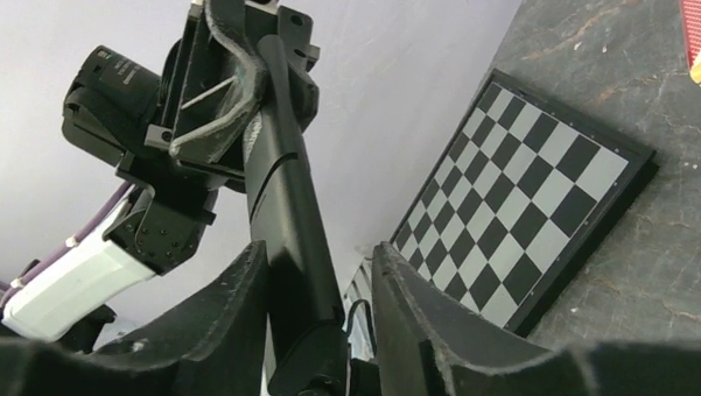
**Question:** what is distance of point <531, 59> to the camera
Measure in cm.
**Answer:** Approximately 60.8 cm

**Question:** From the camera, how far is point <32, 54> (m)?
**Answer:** Approximately 0.678 m

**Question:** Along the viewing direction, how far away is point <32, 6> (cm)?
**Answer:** Approximately 66.1 cm

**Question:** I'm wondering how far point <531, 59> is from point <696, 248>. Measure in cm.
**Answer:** Approximately 34.5 cm

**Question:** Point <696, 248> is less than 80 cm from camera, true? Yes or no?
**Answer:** Yes

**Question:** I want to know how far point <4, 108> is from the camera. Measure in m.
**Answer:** Approximately 0.692 m

